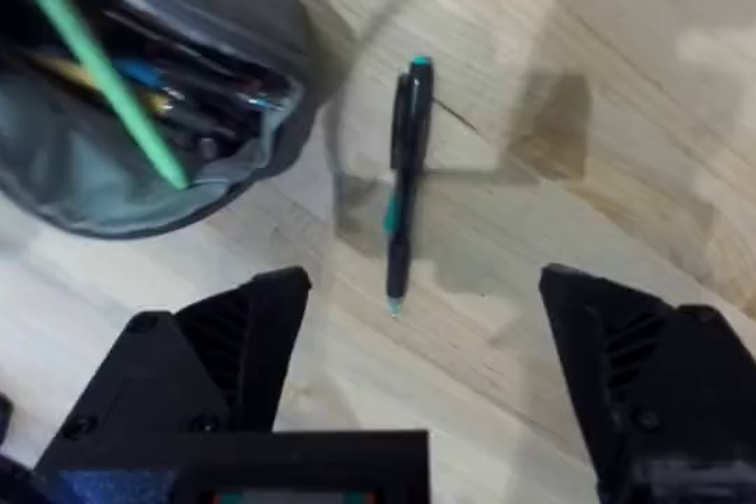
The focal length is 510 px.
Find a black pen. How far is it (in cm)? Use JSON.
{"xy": [416, 81], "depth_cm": 23.7}
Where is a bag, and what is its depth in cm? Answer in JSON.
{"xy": [52, 147], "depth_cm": 21.7}
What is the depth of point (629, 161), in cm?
24.5
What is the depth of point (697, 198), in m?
0.246
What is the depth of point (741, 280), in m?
0.260
